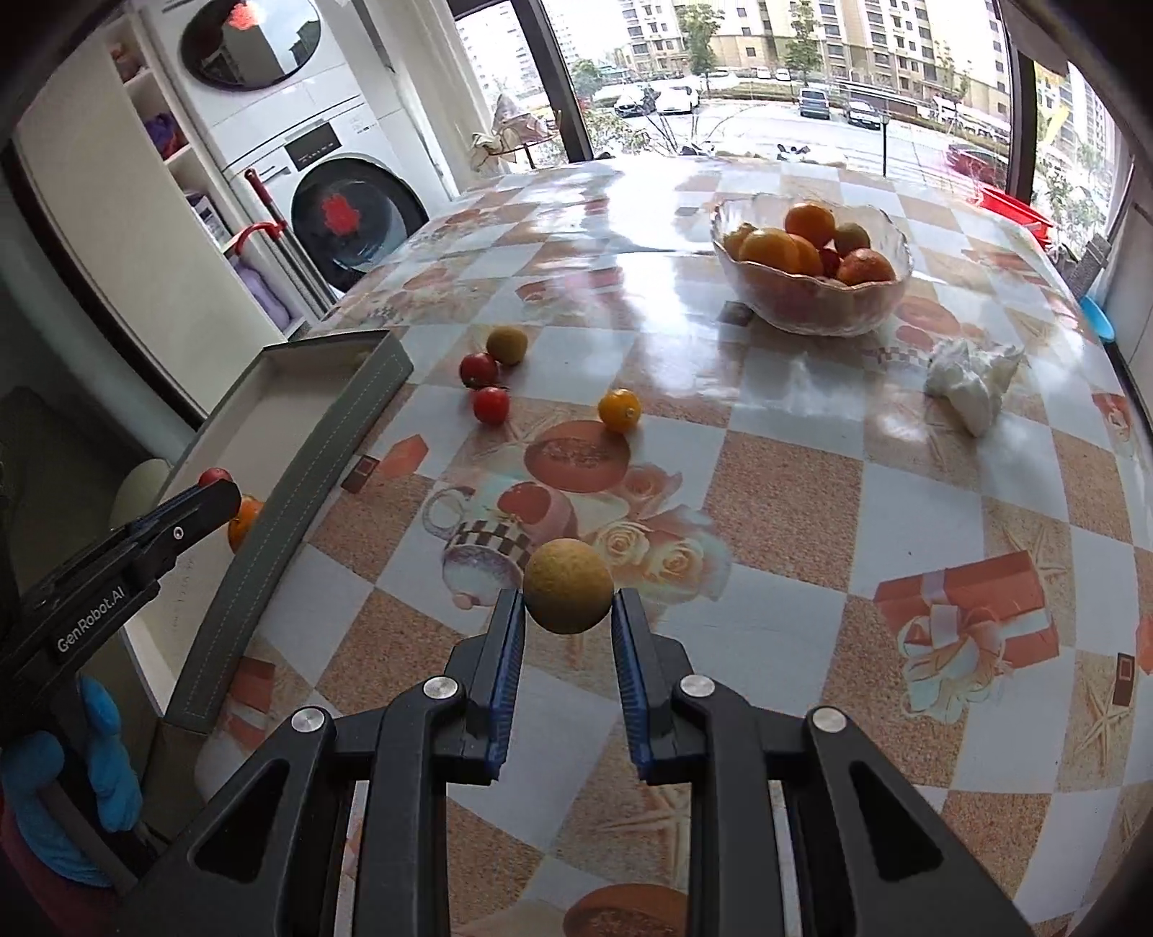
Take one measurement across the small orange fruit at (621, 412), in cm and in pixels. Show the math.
True span ≈ 2.1 cm
Edges: (607, 392), (633, 429)
Apparent span = √((633 - 607)² + (429 - 392)²) = 45 px
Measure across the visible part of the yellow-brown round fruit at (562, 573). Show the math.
True span ≈ 2.6 cm
Edges: (549, 541), (585, 630)
Apparent span = √((585 - 549)² + (630 - 541)²) = 96 px
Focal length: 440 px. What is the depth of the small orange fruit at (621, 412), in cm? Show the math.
Distance from the camera = focal length · true span / apparent span = 440 · 2.1 / 45 = 20.5 cm
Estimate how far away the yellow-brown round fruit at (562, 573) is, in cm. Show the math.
Distance from the camera = focal length · true span / apparent span = 440 · 2.6 / 96 = 11.9 cm
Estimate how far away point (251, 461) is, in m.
0.298
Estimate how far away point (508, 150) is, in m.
1.164
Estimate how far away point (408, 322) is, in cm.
34.2
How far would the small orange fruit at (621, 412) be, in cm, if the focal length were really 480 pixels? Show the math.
Distance from the camera = focal length · true span / apparent span = 480 · 2.1 / 45 = 22.4 cm
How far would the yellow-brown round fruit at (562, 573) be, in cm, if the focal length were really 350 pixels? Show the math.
Distance from the camera = focal length · true span / apparent span = 350 · 2.6 / 96 = 9.5 cm
